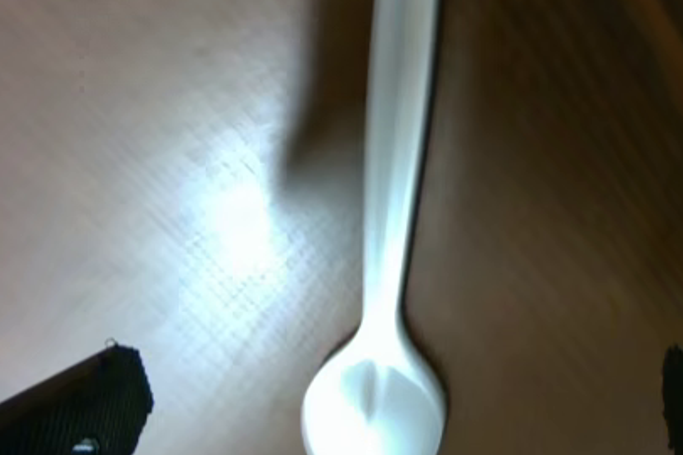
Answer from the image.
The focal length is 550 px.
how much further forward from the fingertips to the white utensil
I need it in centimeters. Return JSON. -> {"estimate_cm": 3.2}
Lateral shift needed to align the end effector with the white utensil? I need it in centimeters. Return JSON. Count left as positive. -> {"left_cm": 0.6}
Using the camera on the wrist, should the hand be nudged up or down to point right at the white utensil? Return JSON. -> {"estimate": "down"}
